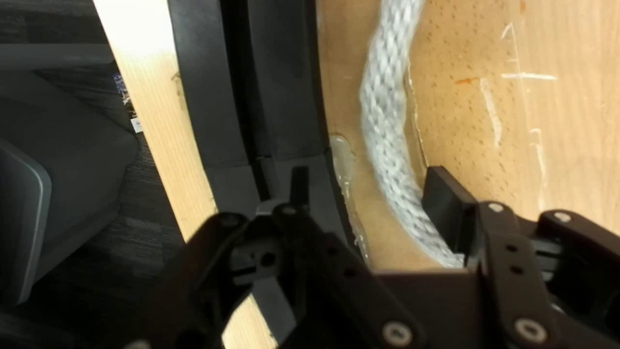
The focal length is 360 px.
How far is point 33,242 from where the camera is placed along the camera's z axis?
1.018 m

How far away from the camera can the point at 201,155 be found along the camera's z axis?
0.584 feet

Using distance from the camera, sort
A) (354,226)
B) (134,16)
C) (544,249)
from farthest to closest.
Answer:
(134,16) > (354,226) > (544,249)

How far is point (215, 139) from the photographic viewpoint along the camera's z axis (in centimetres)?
17.3

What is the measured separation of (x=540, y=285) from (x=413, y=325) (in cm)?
3.5

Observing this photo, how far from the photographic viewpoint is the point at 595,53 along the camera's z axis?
0.624 feet

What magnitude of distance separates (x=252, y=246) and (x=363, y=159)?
8.8 centimetres

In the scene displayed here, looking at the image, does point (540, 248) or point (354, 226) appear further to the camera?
point (354, 226)

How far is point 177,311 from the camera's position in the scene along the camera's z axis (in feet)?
0.257

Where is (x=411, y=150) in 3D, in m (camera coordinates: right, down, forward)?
(0.065, -0.016, 0.230)

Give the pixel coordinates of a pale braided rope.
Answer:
(383, 99)

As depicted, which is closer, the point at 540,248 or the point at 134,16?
the point at 540,248

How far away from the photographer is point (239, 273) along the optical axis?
114mm

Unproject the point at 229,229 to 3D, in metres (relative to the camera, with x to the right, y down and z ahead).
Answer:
(-0.025, 0.016, 0.109)

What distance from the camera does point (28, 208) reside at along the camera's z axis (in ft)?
3.218

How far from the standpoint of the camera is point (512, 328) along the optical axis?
2.70 inches

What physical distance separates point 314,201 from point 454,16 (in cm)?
13.1

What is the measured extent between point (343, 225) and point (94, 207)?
1351 mm
